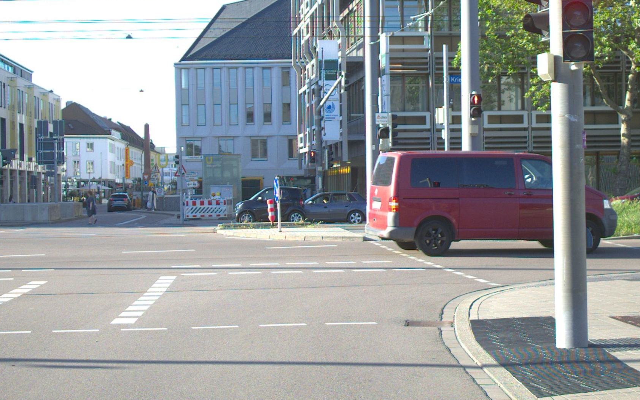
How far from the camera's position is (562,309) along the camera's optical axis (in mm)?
14840

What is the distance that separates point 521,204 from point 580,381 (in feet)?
49.6

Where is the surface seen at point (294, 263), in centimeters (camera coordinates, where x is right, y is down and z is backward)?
(-44, 110, -2299)

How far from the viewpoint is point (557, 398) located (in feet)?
29.5

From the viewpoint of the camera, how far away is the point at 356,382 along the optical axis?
9.71m

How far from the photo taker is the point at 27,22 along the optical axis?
110ft

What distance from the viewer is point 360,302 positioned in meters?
15.7

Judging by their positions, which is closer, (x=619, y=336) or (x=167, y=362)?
(x=167, y=362)

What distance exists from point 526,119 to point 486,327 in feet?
181

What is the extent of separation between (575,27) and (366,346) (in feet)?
164

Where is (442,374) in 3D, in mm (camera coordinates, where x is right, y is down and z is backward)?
(963, 1355, -10224)

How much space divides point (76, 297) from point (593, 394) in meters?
9.40

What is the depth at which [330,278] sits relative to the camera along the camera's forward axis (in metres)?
19.7

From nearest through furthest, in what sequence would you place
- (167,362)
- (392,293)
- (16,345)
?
(167,362) → (16,345) → (392,293)

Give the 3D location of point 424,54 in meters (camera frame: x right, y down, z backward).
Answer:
(5.28, -7.28, -65.62)

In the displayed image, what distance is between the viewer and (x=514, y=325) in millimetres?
13498

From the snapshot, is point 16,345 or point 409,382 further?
point 16,345

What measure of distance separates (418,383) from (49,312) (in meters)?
6.42

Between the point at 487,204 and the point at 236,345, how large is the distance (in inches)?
520

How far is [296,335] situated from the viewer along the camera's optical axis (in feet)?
41.6

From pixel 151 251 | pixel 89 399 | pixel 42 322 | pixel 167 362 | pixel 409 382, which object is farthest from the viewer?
pixel 151 251

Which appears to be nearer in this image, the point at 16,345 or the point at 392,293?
the point at 16,345

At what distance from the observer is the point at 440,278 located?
19.7 metres
